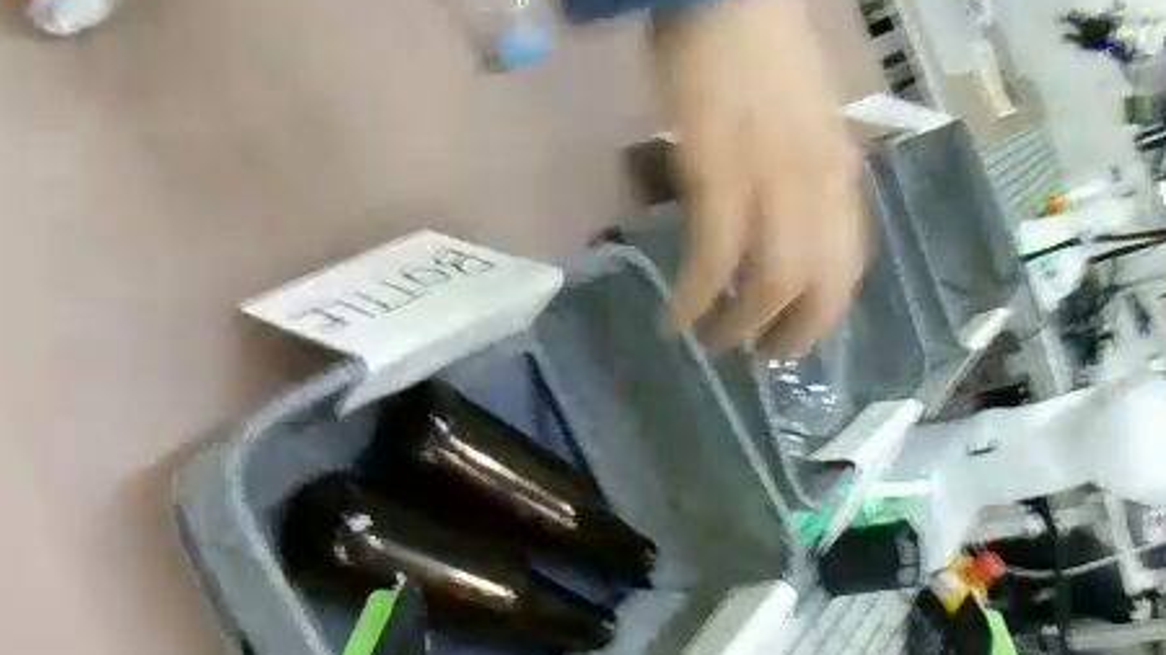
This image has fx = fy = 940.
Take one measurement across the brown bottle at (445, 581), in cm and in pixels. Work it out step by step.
Real size ≈ 4.3 cm
Edges: (433, 615), (465, 533)
Size in pixels = sqrt((465 - 433)^2 + (615 - 533)^2) = 88 px
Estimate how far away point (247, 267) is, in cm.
44.3
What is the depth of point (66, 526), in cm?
35.1
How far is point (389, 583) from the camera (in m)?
0.42
